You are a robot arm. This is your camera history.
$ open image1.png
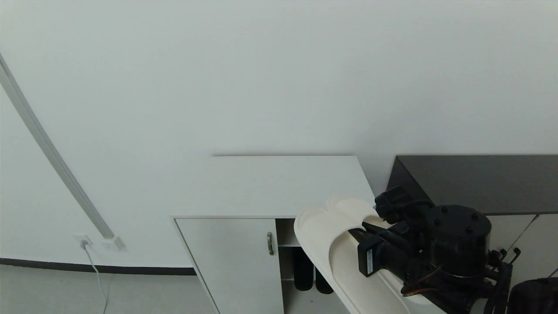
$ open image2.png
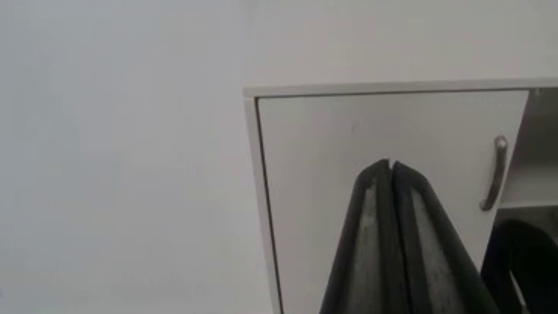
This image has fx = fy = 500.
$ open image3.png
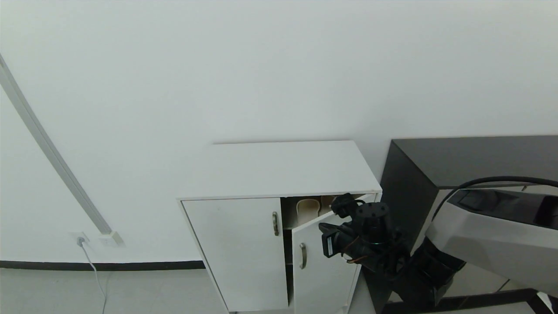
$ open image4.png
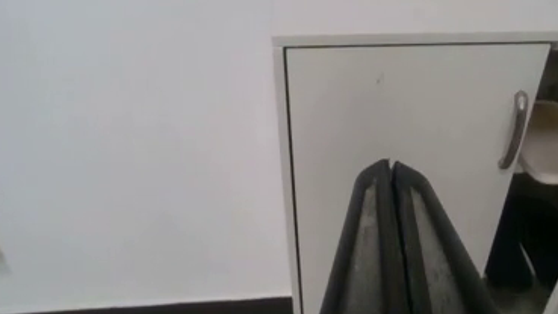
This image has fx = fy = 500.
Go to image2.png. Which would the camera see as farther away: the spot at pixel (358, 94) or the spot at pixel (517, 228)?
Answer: the spot at pixel (517, 228)
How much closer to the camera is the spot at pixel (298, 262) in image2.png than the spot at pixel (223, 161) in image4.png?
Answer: 12.4 inches
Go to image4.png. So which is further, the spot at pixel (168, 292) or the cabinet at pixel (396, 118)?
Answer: the spot at pixel (168, 292)
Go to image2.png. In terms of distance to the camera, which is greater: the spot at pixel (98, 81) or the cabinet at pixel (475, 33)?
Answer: the spot at pixel (98, 81)
